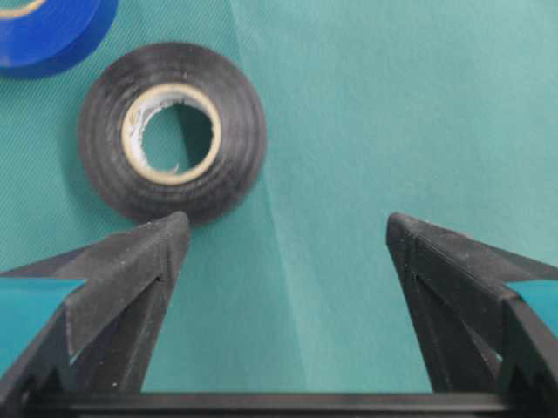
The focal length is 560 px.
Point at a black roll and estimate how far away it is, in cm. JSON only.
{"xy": [159, 76], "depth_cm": 20.6}
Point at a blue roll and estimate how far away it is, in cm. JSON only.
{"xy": [47, 35], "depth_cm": 20.7}
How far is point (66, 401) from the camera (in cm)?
9.7
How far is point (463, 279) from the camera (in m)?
0.106
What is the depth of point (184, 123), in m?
0.223
